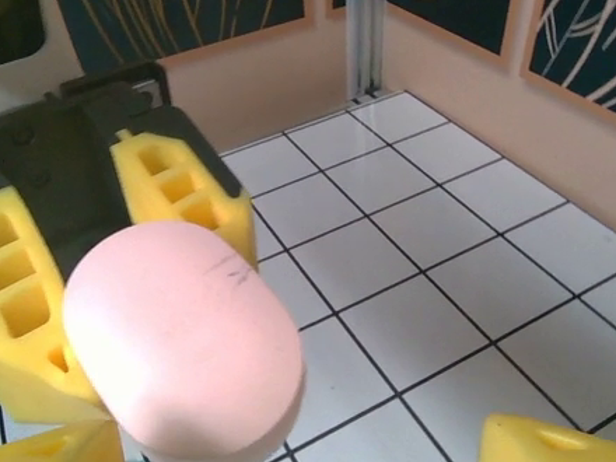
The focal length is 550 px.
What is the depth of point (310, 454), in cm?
42.1
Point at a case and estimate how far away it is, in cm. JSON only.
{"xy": [184, 343], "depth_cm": 10.4}
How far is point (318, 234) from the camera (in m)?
0.598
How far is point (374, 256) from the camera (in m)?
0.567
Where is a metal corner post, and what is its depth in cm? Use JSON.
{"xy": [361, 0], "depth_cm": 76.8}
